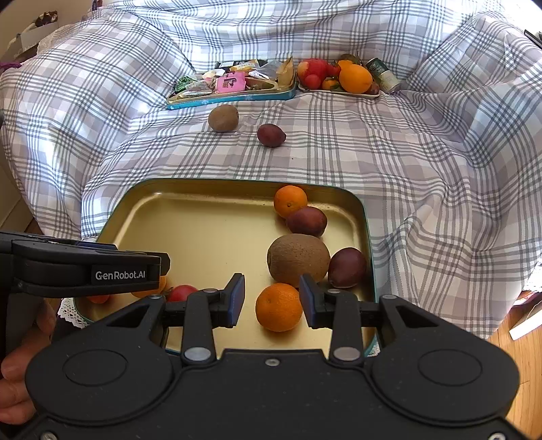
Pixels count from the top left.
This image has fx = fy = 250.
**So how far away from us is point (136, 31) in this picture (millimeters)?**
Roughly 471 millimeters.

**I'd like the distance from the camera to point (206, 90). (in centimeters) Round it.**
Roughly 48 centimeters.

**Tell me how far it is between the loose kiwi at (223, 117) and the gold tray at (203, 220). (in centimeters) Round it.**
Roughly 20 centimeters.

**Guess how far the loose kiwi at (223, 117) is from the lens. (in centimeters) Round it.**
Roughly 40 centimeters.

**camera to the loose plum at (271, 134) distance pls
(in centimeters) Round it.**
Roughly 36 centimeters.

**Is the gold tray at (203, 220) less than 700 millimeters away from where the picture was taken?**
Yes.

